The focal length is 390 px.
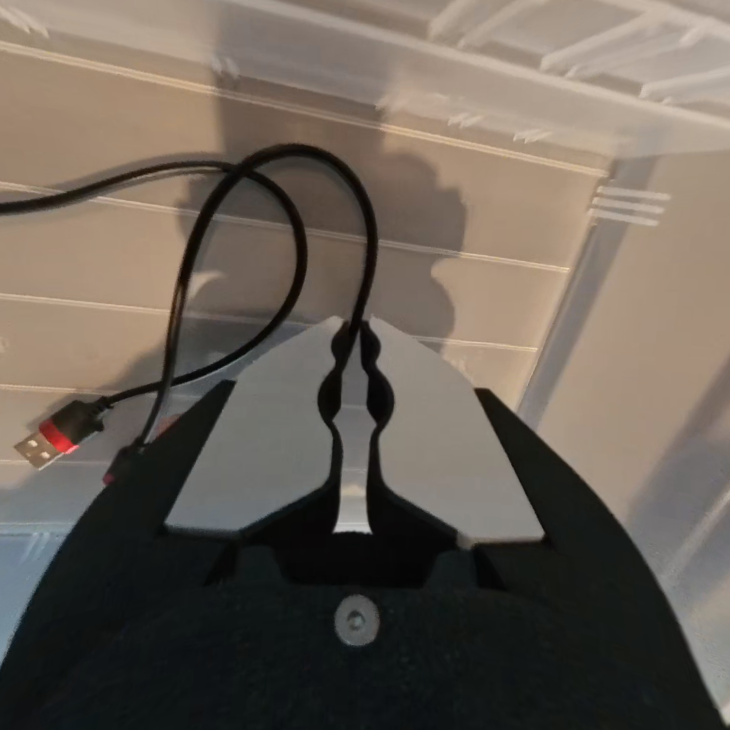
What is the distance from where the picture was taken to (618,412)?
142 mm

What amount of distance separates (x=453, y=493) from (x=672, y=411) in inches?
3.88

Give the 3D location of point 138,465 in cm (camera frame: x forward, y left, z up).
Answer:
(7.3, 4.3, -1.8)

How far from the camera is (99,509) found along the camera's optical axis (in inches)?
2.59

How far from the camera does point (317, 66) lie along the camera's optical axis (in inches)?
3.54

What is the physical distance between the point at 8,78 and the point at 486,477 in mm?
153

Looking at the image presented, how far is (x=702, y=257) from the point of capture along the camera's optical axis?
0.11 meters

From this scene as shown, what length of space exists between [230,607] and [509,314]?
0.456 ft

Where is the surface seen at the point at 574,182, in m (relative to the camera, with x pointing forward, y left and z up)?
(0.136, -0.073, 0.064)

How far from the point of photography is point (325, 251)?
0.13m

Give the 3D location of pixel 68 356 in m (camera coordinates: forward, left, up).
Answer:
(0.134, 0.104, 0.004)

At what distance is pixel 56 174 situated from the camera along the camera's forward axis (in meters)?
0.11

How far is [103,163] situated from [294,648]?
0.426 ft

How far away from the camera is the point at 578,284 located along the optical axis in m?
0.15

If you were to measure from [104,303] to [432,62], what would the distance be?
0.12 meters

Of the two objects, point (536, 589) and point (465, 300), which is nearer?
point (536, 589)

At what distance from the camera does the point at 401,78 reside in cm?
9.0

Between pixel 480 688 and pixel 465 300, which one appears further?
pixel 465 300

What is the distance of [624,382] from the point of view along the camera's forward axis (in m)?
0.14

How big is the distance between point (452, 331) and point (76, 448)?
0.509 ft
